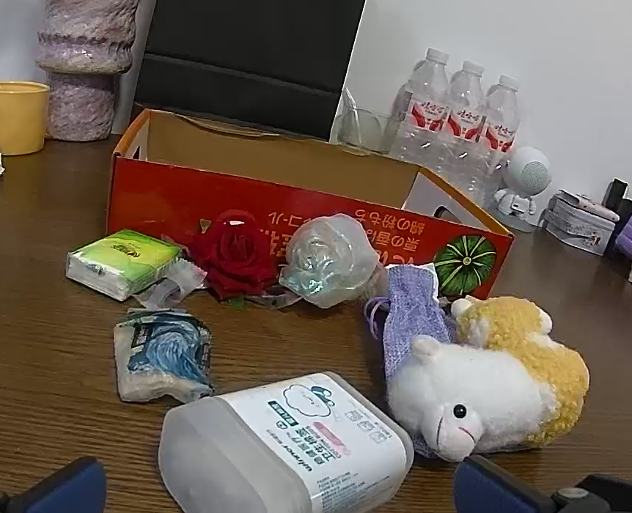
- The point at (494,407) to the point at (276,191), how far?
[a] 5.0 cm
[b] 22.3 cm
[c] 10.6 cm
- [b]
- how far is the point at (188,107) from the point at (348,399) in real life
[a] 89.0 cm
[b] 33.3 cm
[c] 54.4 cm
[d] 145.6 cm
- [c]
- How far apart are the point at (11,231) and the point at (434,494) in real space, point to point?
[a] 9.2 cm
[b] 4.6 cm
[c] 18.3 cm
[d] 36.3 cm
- [d]
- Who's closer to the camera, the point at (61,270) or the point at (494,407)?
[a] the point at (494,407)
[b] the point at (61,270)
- [a]
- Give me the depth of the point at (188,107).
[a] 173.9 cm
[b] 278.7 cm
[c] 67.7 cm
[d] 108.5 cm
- [c]
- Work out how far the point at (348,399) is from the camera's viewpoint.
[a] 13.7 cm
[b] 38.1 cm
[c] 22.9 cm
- [c]
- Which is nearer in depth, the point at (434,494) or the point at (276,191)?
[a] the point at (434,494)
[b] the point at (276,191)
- [a]
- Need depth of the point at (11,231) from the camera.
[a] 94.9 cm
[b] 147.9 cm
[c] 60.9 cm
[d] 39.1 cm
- [d]
